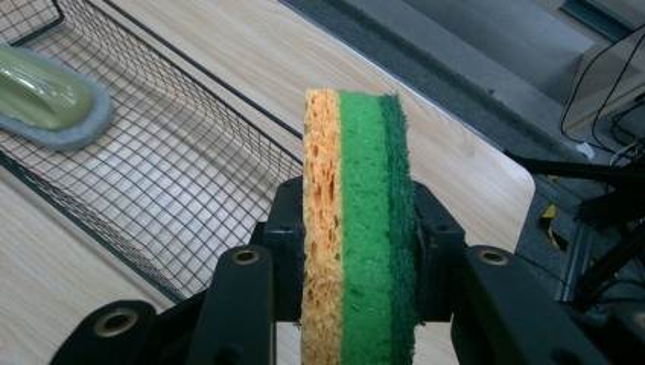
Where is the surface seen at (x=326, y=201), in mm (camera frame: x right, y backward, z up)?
(1, -78, -5)

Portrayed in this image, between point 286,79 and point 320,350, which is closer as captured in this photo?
point 320,350

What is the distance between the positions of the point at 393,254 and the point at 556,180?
1434 millimetres

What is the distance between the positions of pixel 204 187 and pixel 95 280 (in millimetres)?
122

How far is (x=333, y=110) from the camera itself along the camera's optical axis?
0.279ft

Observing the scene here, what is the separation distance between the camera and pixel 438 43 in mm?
1383

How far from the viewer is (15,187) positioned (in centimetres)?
29.8

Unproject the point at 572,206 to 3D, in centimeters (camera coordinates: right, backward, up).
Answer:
(91.2, -119.3, -8.7)

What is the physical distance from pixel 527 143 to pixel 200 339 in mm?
1476

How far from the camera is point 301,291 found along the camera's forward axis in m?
0.075

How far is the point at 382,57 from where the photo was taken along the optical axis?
50.45 inches

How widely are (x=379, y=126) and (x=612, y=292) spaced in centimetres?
136.6

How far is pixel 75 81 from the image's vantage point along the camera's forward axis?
31.3 centimetres

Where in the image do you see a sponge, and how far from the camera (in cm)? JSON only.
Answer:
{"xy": [358, 228], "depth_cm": 7.5}

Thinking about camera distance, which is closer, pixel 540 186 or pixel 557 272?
pixel 557 272

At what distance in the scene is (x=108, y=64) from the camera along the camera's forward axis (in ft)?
1.193

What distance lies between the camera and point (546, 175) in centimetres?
122.3

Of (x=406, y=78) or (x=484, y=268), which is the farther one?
(x=406, y=78)
